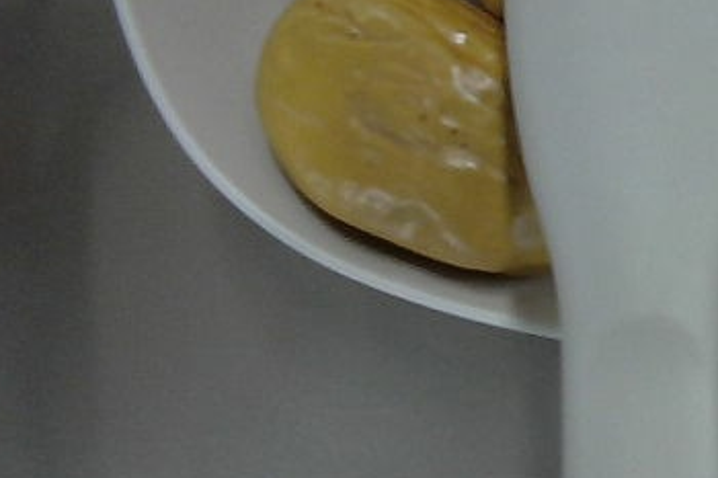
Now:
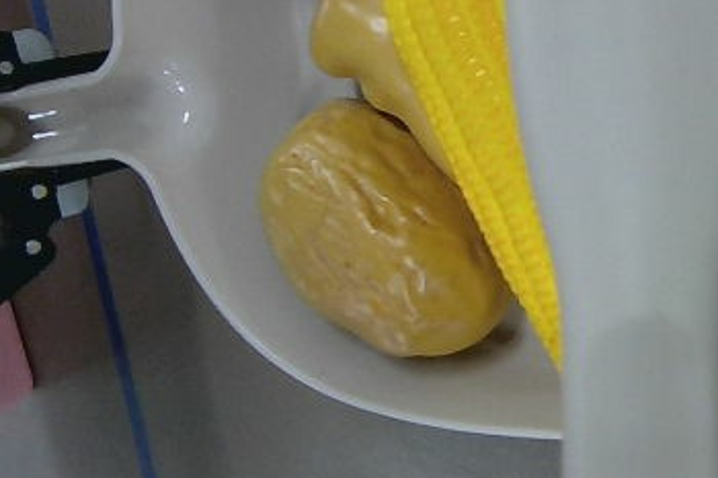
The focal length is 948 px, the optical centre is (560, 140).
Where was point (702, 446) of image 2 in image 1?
moved
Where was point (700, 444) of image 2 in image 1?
moved
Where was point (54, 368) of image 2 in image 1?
out of view
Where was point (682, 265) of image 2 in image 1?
moved
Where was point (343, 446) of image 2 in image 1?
[249, 357]
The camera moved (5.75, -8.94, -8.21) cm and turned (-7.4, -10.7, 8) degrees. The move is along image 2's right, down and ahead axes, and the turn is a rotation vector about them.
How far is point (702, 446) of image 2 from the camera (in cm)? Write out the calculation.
Match in image 1: it moved, so can't triangulate
Depth by eye ~ 11.5 cm
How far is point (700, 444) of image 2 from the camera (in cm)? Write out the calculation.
Match in image 1: it moved, so can't triangulate
Depth by eye ~ 11.5 cm
